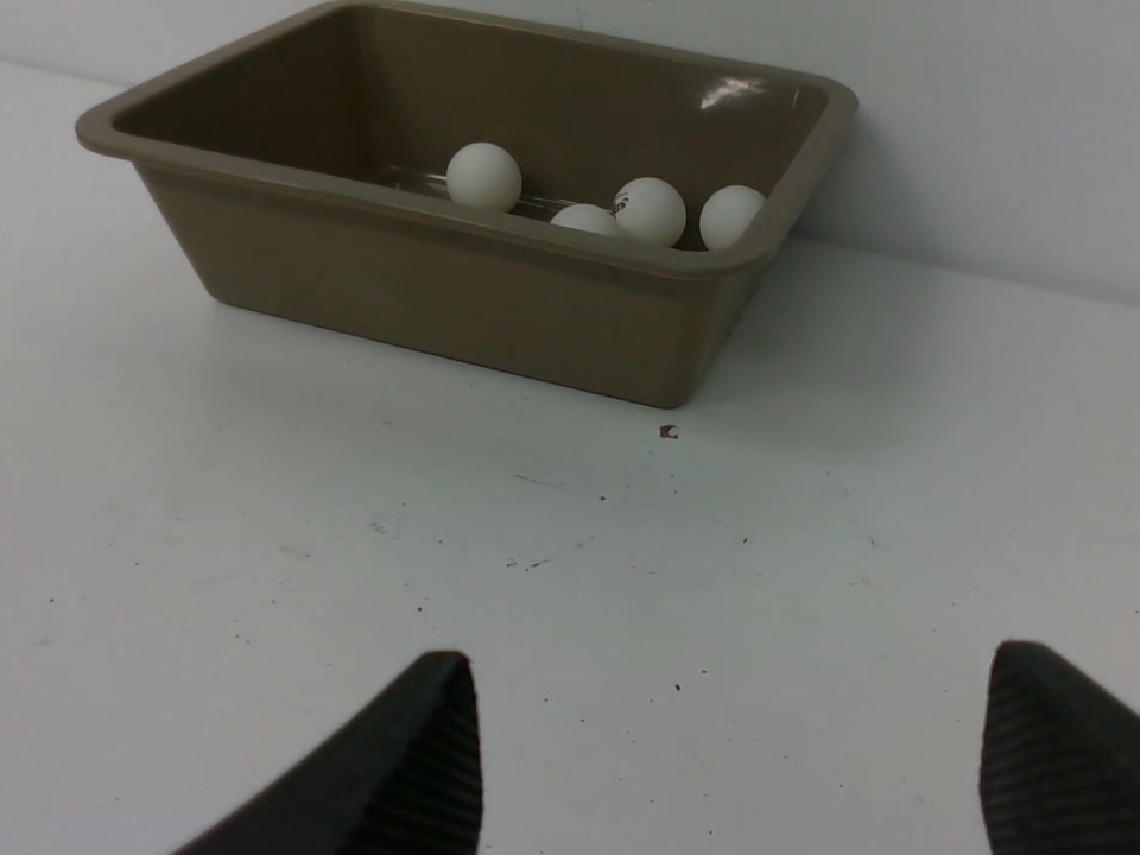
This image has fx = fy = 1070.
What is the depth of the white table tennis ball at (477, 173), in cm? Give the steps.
Real size: about 4.0 cm
Endpoints: (448, 166), (522, 185)
Apparent size = sqrt((522 - 448)^2 + (185 - 166)^2) = 76 px
Distance from the camera = focal length * real size / apparent size = 1070 * 4.0 / 76 = 56.3 cm
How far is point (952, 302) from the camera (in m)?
0.572
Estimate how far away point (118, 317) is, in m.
0.505
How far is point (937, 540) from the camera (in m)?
0.424
